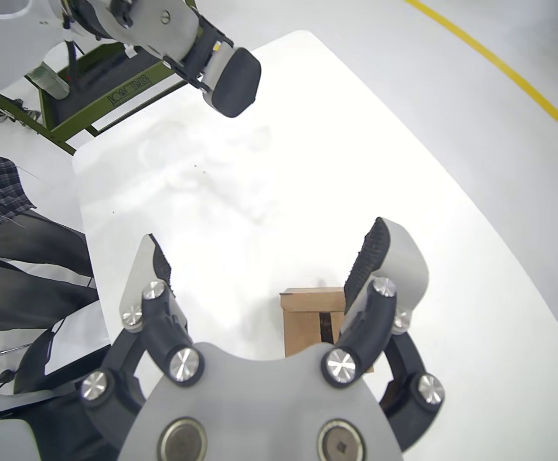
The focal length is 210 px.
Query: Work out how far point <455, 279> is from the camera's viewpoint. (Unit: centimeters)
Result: Approximately 27.7 centimeters.
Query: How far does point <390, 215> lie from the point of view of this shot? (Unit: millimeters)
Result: Maybe 314 millimeters.
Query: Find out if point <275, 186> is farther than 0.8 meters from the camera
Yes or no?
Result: No.
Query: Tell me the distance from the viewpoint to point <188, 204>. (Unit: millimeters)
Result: It's roughly 364 millimeters from the lens.
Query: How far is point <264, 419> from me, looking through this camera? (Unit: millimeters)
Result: About 49 millimeters.
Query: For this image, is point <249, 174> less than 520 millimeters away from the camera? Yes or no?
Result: Yes.
